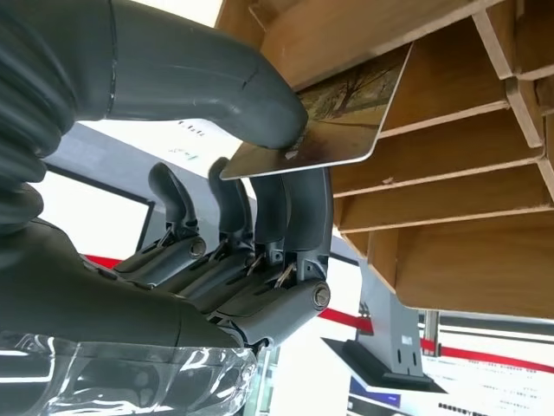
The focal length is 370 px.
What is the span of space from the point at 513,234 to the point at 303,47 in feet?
0.438

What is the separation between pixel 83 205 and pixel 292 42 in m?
3.363

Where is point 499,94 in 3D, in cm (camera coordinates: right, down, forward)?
(6.6, -3.3, 10.6)

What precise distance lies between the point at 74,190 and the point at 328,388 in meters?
2.915

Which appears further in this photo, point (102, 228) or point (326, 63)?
point (102, 228)

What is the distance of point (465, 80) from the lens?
11.7cm

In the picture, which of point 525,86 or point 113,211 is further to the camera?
point 113,211

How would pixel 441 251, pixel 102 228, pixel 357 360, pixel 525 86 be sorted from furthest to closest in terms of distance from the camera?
pixel 102 228 > pixel 357 360 > pixel 441 251 > pixel 525 86

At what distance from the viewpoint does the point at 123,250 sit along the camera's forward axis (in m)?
3.219

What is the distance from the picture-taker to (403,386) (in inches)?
51.60

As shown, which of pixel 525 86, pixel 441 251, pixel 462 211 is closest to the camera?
pixel 525 86

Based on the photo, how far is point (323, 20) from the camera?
0.488ft

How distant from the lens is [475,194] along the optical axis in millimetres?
144

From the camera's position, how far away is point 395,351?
1378 mm

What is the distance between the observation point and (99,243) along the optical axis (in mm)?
3125

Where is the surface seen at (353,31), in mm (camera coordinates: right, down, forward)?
(27, -62, 129)

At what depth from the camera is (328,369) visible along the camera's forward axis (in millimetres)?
3640

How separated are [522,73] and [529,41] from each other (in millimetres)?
11

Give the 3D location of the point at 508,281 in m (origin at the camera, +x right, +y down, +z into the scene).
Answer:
(0.110, 0.035, 0.169)

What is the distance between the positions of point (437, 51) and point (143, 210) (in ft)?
11.453

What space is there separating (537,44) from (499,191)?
0.185 ft

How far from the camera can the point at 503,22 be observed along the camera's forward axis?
100 mm

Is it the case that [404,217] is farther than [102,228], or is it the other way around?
[102,228]
